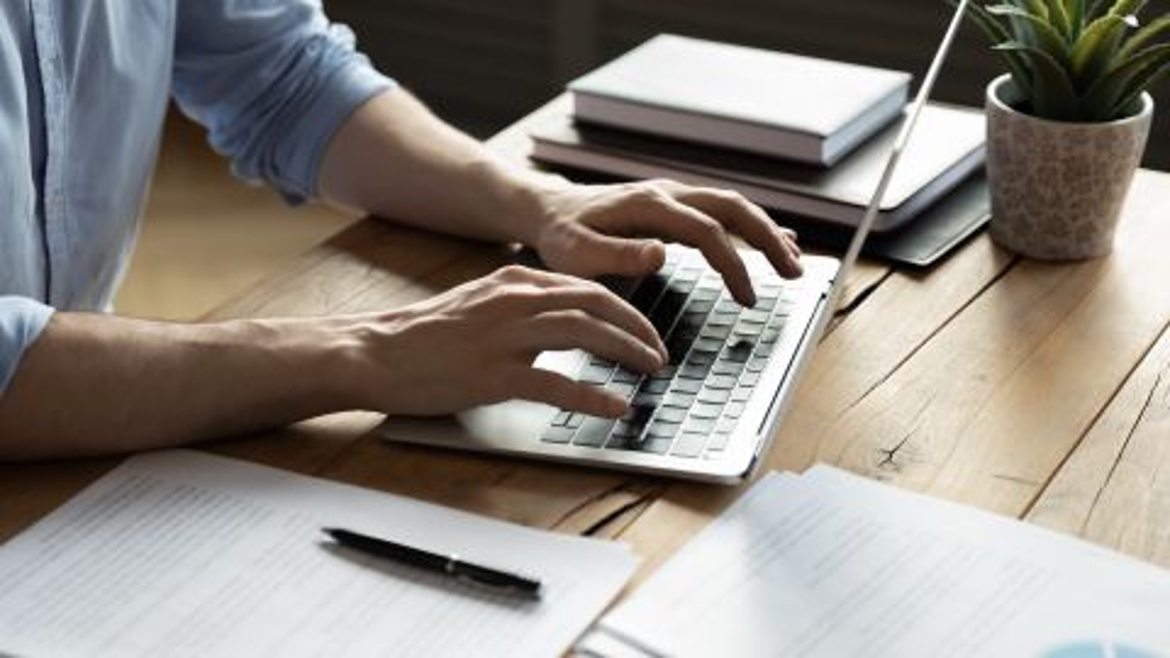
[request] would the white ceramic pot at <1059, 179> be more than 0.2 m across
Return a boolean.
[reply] false
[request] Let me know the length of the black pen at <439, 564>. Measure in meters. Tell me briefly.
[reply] 0.13 m or so.
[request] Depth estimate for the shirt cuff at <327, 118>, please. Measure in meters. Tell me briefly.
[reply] Somewhere near 1.97 m.
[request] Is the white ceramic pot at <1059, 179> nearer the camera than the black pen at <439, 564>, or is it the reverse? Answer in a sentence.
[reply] The black pen is in front.
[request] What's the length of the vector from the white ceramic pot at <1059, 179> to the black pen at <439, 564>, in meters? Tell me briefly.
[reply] Roughly 0.58 m.
